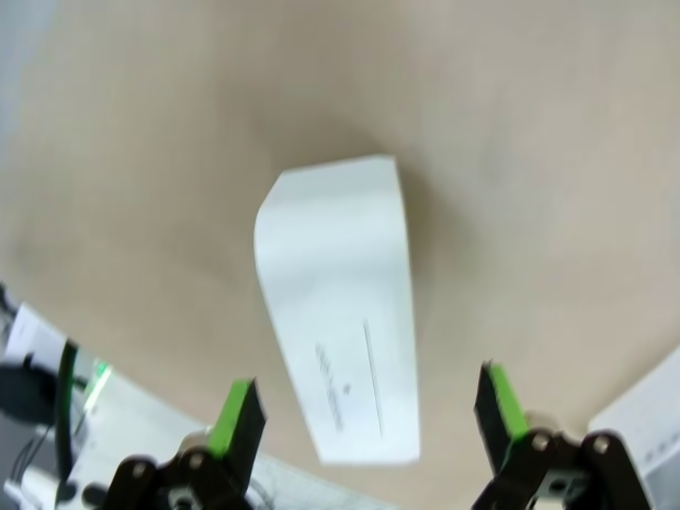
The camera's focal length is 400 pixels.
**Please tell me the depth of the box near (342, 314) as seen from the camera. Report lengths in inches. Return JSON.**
{"estimate_in": 5.1}

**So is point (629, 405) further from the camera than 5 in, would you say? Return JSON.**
{"estimate": true}

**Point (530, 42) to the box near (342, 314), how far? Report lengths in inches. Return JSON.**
{"estimate_in": 5.8}

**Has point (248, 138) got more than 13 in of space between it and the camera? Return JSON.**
{"estimate": false}

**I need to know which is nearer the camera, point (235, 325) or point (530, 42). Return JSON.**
{"estimate": "point (530, 42)"}

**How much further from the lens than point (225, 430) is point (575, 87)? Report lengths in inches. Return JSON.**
{"estimate_in": 2.1}

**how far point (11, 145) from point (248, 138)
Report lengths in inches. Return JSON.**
{"estimate_in": 6.0}

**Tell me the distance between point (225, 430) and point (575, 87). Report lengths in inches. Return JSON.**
{"estimate_in": 8.0}

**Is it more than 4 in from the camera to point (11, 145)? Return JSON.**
{"estimate": true}

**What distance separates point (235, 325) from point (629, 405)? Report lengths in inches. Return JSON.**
{"estimate_in": 12.0}

